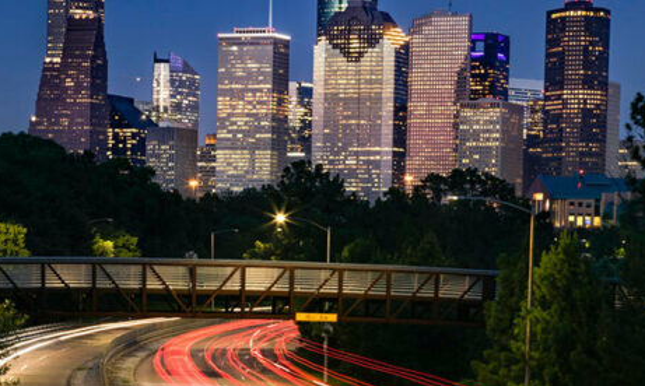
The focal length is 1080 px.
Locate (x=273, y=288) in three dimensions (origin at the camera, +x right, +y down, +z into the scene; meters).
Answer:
(-2.80, 5.47, 61.26)

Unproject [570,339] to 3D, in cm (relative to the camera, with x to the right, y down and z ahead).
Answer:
(1046, 620, 4609)

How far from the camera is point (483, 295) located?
61.1 metres

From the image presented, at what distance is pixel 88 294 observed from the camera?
59.3m

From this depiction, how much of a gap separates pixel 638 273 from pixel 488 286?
19.8m

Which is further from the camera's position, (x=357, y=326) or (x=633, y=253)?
(x=357, y=326)

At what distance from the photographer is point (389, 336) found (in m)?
71.2

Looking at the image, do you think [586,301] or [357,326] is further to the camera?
[357,326]

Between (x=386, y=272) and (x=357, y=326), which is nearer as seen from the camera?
(x=386, y=272)

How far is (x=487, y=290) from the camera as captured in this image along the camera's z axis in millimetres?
61664

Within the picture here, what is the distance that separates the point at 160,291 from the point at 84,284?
20.6 feet

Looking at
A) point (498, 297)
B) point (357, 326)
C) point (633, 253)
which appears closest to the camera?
point (633, 253)

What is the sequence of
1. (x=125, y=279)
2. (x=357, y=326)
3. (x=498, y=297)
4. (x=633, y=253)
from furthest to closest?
(x=357, y=326) > (x=125, y=279) > (x=498, y=297) > (x=633, y=253)

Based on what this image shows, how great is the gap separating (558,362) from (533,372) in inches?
44.5

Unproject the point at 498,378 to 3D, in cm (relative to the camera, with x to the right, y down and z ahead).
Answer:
(799, 842, 4923)

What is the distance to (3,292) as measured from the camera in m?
58.0

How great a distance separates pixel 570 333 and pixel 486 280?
15.9m

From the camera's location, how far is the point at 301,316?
2279 inches

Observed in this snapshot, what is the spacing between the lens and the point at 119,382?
6903 cm

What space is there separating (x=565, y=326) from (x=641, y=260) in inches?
184

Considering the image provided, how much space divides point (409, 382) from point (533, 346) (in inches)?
1065

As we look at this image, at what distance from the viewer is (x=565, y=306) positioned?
46.3m

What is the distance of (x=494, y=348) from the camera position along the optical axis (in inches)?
2029
